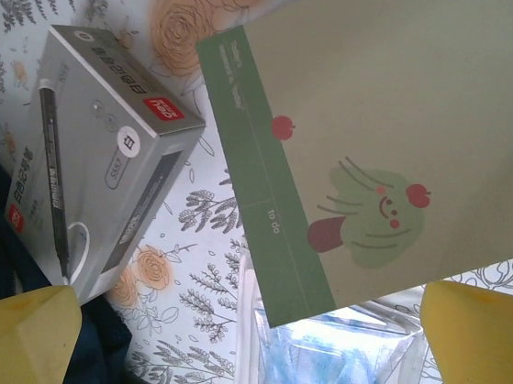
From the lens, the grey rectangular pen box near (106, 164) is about 17cm away.
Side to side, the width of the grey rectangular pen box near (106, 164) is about 9cm.
